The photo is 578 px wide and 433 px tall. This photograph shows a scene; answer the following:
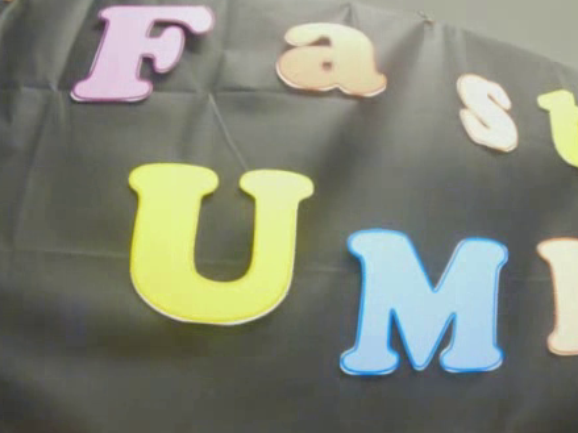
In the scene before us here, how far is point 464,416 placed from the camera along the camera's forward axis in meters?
0.73

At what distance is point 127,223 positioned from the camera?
29.70 inches

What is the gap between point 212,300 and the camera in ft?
2.40

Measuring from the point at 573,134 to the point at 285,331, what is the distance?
3.384ft

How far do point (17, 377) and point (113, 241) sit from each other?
1.144 ft

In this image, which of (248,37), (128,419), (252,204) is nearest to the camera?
(128,419)

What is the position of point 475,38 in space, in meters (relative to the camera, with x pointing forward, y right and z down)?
(1.075, 0.562, -0.621)

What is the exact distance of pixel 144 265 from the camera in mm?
730

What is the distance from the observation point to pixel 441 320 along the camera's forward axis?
0.79m

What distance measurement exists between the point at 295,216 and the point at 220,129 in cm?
26.1

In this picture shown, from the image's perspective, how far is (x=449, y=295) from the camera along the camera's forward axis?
806 mm

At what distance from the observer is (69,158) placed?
0.78 m

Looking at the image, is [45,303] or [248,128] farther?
[248,128]

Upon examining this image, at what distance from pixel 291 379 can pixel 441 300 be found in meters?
0.35

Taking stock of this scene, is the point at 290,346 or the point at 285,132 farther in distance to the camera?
the point at 285,132

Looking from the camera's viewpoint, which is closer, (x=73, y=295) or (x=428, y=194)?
(x=73, y=295)

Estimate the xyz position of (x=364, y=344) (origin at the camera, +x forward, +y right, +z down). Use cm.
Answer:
(75.2, 14.5, 27.0)

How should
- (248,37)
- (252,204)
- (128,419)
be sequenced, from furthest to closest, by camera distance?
1. (248,37)
2. (252,204)
3. (128,419)

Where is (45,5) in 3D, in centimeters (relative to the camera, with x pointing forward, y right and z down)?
(87.6, -63.6, -68.9)

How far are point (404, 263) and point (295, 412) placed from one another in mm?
390

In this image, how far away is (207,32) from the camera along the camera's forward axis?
93.2cm

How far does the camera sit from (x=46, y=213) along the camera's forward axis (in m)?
0.72

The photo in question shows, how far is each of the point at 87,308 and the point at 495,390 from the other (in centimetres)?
85.5
